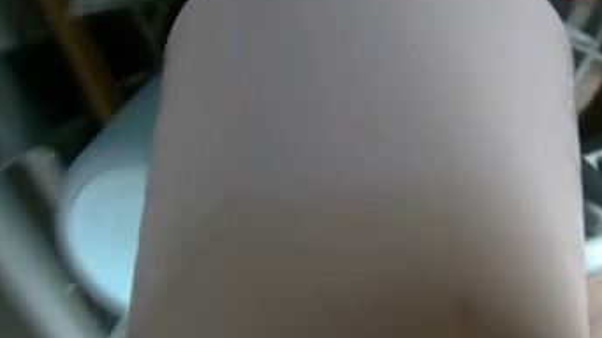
The estimated depth of the spot at (53, 337) from the camera is 170 mm.
Looking at the spot at (349, 90) and the spot at (71, 66), the camera sits closer to the spot at (349, 90).
The estimated distance from the spot at (46, 138) to the spot at (486, 124) is 158 mm.
Between the spot at (419, 271) and the spot at (46, 138), the one more in the foreground is the spot at (419, 271).
The camera is separated from the spot at (307, 88) by 69 mm.
